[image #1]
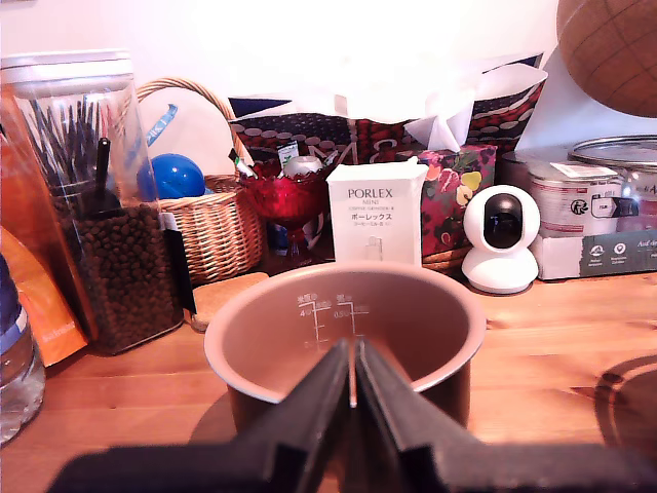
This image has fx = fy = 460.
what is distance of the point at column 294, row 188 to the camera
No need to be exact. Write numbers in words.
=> fifty centimetres
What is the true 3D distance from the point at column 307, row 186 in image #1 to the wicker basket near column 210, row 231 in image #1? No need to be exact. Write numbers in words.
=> eleven centimetres
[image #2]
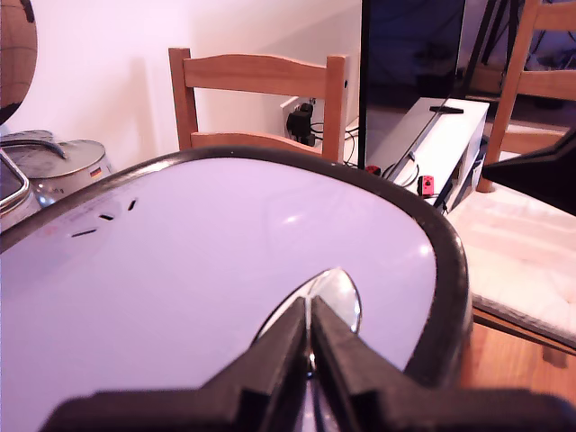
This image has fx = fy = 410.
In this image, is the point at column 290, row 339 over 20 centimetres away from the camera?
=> no
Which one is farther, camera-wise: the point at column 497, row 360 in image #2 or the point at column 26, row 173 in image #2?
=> the point at column 26, row 173 in image #2
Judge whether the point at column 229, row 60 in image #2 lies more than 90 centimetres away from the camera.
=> no
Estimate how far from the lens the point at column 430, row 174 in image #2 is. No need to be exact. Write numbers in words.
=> one hundred seventeen centimetres
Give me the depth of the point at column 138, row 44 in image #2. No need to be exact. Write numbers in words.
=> seventy-one centimetres
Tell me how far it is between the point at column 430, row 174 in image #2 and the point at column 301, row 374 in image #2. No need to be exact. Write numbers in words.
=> one hundred fourteen centimetres
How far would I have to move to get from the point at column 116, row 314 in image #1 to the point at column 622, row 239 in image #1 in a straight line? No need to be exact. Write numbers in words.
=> forty-nine centimetres
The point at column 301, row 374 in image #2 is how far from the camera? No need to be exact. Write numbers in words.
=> eleven centimetres
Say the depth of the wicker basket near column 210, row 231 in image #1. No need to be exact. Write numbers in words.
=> fifty centimetres
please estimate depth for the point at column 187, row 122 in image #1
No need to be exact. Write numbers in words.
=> sixty-nine centimetres
